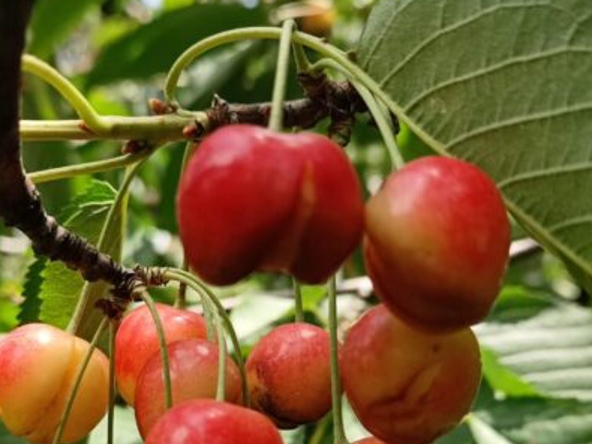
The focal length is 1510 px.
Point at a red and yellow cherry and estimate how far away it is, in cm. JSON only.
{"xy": [269, 206], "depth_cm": 17.9}
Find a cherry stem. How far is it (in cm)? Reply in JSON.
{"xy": [66, 414], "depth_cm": 22.4}
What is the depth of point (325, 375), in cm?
21.6
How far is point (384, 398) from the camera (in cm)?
19.7
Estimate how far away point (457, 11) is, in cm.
21.0
